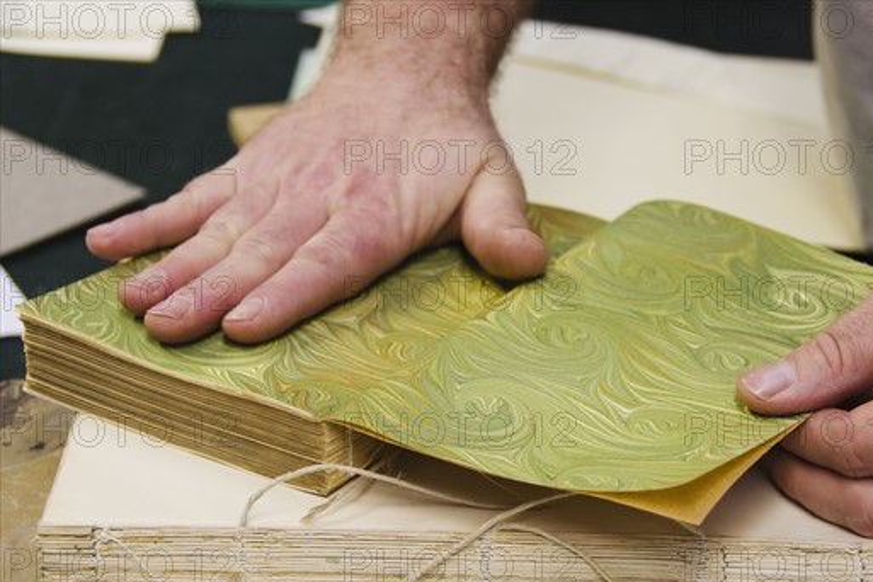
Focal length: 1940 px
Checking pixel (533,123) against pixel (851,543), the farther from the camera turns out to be pixel (533,123).
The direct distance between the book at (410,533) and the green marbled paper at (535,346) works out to 0.081 m.
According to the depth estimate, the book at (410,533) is 0.625 m from the camera.
